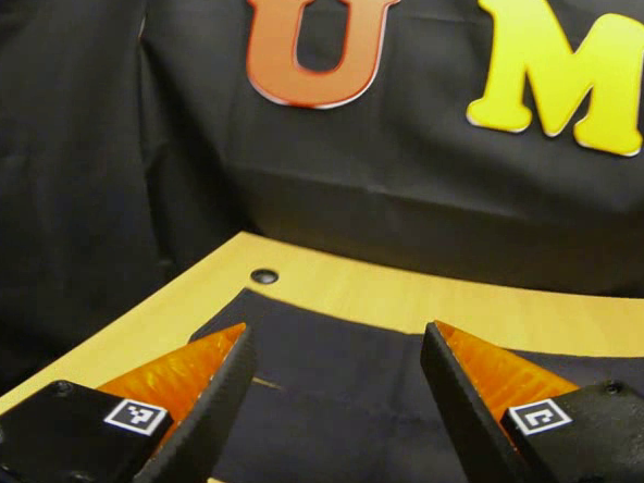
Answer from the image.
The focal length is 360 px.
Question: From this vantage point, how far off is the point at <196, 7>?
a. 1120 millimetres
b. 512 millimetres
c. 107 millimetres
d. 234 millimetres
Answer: b

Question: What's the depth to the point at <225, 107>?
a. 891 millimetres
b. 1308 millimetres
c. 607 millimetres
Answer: c

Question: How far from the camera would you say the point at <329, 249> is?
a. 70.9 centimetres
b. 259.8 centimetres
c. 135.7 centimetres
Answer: a

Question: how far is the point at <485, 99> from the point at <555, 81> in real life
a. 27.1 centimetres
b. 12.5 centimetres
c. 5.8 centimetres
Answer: b

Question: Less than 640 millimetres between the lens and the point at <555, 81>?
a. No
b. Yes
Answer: b

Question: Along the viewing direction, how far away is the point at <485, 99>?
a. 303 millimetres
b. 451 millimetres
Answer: b

